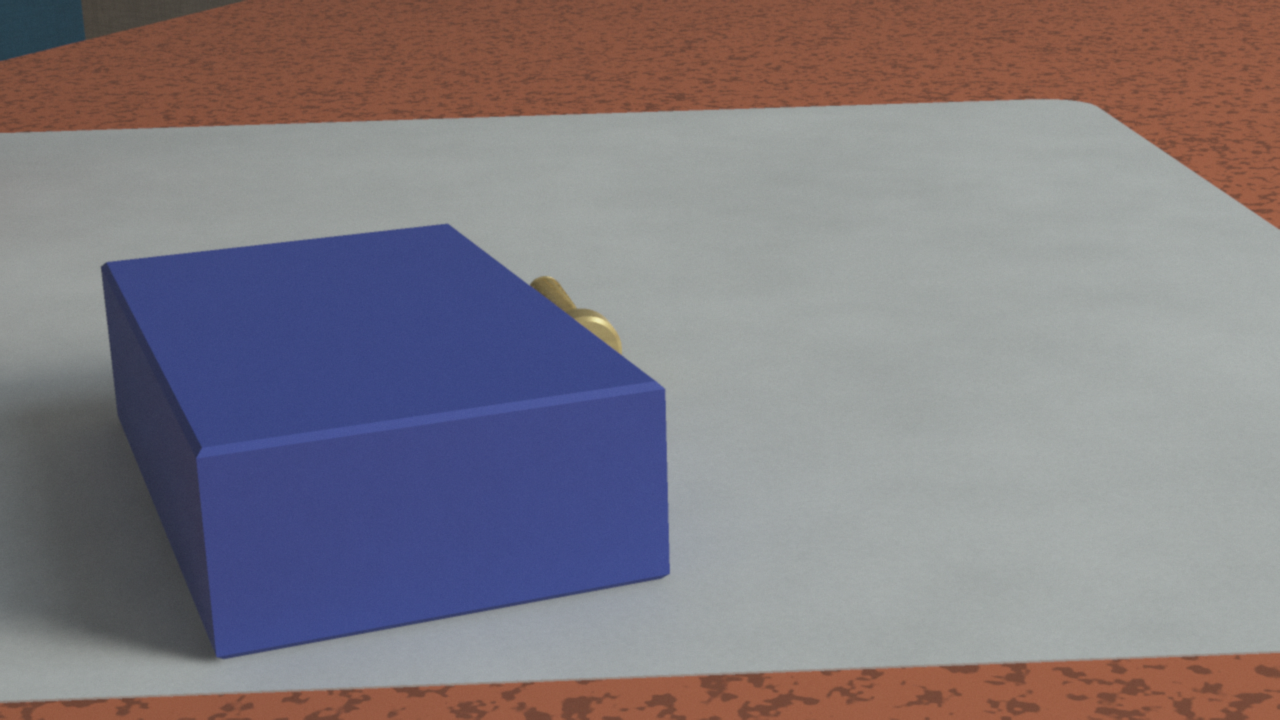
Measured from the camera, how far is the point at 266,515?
0.673ft

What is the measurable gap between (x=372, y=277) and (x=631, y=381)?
0.06m

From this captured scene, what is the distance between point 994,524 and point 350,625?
0.264ft

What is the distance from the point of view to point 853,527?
0.24 metres

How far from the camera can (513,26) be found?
27.24 inches

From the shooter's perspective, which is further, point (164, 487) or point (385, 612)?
point (164, 487)

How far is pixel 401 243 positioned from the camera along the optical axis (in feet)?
0.93

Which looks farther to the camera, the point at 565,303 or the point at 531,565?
the point at 565,303

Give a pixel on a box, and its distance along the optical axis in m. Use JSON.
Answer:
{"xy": [379, 435], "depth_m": 0.207}

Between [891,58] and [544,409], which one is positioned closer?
[544,409]

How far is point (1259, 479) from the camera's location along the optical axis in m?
0.25

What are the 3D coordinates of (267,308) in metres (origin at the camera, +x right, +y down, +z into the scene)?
(-0.048, -0.007, 0.252)

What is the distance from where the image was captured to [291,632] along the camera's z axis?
210mm

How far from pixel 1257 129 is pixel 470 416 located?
0.32 meters

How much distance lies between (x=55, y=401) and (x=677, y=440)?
98 millimetres

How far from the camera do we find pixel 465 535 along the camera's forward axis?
214 millimetres

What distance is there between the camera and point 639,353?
31.1cm

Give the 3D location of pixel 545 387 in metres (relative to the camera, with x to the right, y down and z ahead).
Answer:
(-0.011, 0.003, 0.217)
